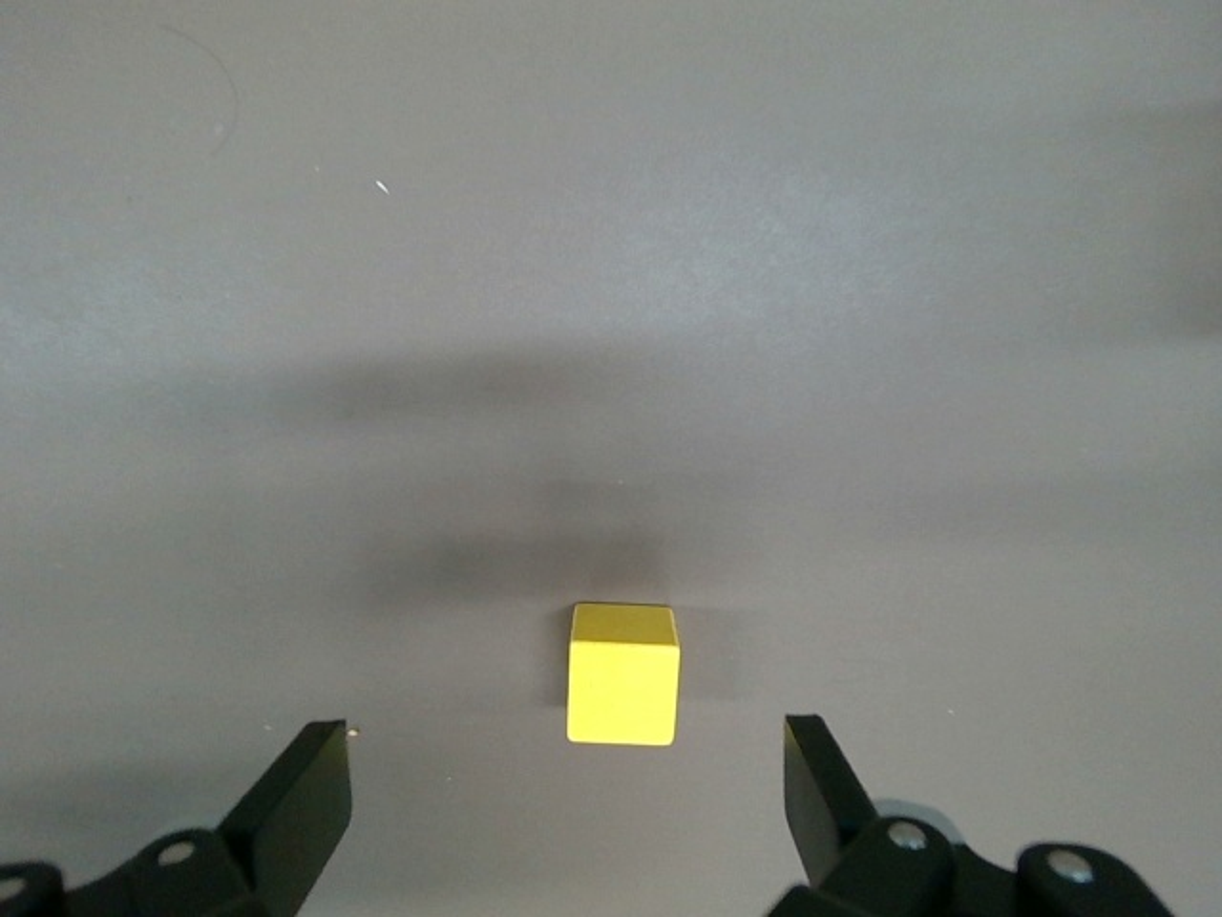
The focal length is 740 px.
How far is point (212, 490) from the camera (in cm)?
36.0
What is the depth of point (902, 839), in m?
0.10
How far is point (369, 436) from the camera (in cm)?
35.4
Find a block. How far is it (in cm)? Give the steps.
Pixel: (625, 673)
Endpoints: (624, 604), (624, 744)
Apparent size = 744 - 604 = 140 px
True size: about 6.4 cm
Distance from the camera = focal length * true size / apparent size = 740 * 6.4 / 140 = 33.8 cm
